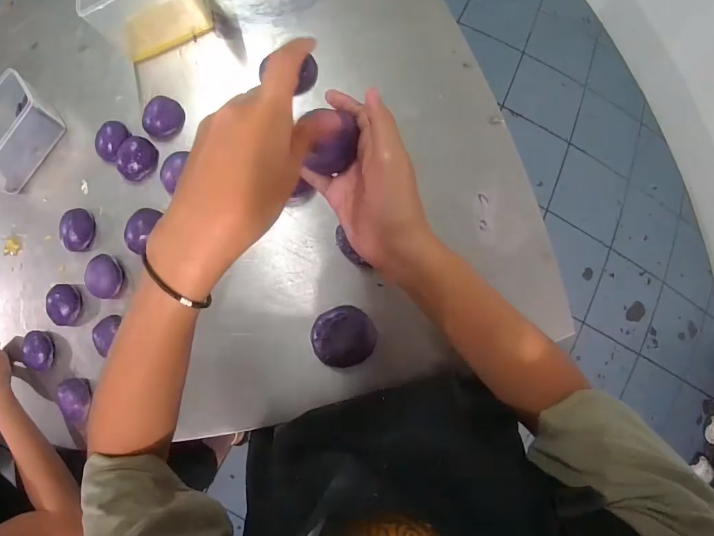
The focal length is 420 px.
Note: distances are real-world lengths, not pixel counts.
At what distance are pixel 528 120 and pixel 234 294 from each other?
1.397 metres

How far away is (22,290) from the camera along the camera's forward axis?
0.498 meters

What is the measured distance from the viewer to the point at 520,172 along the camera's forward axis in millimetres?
487

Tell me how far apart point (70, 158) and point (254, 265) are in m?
0.349

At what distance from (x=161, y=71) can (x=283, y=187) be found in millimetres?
451

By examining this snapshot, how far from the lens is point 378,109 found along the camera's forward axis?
279 millimetres

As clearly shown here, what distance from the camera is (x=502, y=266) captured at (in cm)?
48.5

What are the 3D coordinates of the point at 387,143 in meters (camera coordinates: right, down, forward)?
(0.021, -0.084, 0.275)

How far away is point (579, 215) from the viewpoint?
1415mm

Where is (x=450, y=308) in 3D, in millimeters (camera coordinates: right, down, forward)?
(66, 29, 294)

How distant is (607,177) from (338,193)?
1.540 m

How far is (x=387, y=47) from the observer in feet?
1.681

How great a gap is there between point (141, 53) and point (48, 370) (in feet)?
1.645

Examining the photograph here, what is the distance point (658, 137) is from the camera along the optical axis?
4.774ft

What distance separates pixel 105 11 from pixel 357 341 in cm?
68.7

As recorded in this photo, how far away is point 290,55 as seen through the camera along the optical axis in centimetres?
22.9

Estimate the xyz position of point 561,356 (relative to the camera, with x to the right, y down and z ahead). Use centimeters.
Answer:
(17.6, 7.8, 32.8)

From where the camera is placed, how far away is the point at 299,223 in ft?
1.654
